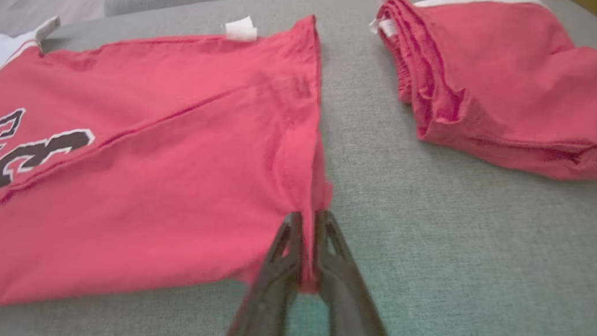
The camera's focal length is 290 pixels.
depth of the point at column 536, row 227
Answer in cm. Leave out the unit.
15.2

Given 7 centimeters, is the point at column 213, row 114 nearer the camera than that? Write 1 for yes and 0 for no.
0

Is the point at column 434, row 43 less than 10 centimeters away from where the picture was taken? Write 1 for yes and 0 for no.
0

